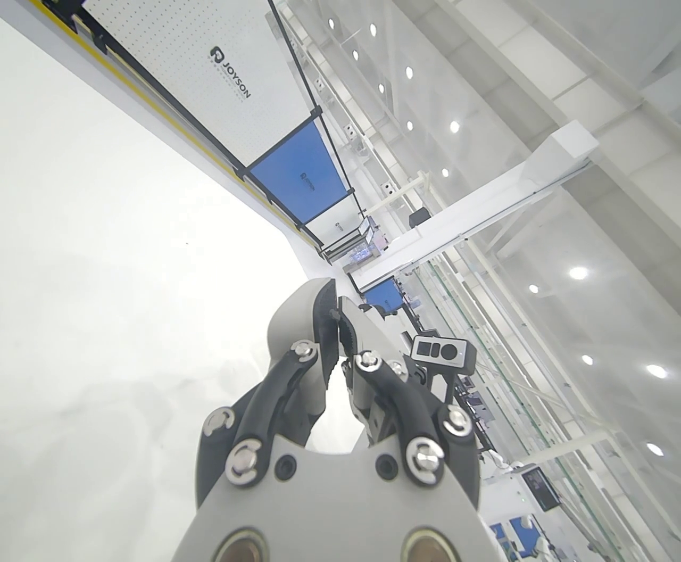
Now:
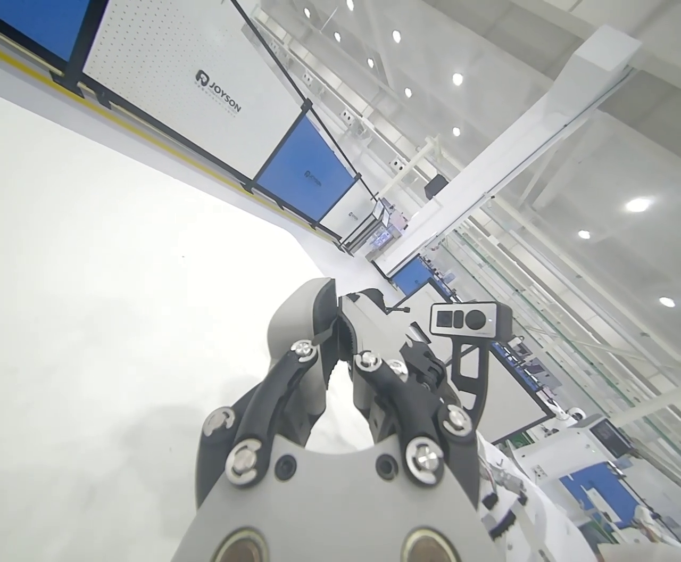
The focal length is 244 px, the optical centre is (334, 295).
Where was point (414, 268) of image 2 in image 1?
[385, 288]
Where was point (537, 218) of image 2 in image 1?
[498, 266]
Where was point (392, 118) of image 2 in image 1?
[391, 144]
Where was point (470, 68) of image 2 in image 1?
[466, 121]
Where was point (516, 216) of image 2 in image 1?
[482, 260]
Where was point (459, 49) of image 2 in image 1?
[462, 99]
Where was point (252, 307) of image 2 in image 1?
[246, 304]
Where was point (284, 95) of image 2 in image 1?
[296, 94]
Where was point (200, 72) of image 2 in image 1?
[216, 48]
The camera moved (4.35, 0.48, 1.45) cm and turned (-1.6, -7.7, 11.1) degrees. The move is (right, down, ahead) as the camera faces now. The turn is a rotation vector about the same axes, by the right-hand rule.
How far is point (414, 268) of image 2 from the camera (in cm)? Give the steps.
In image 1: (385, 288)
Lens distortion: small
Without the rotation = (385, 288) rotated by (1.6, 7.7, -11.1) degrees = (417, 267)
Disparity in x = 417 - 414 = 3 px, too small to triangulate
Depth ≈ 383.4 cm
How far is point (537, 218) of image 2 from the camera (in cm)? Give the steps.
In image 1: (498, 266)
Lens distortion: small
Without the rotation = (498, 266) rotated by (1.6, 7.7, -11.1) degrees = (541, 218)
Disparity in x = 541 - 537 = 4 px, too small to triangulate
Depth ≈ 379.4 cm
